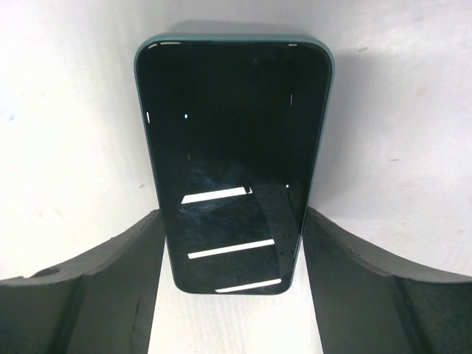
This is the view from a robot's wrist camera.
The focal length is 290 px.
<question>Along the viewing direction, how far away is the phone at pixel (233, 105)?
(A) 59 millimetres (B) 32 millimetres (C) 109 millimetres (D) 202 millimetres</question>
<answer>C</answer>
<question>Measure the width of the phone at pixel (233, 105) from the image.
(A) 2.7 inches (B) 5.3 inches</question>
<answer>A</answer>
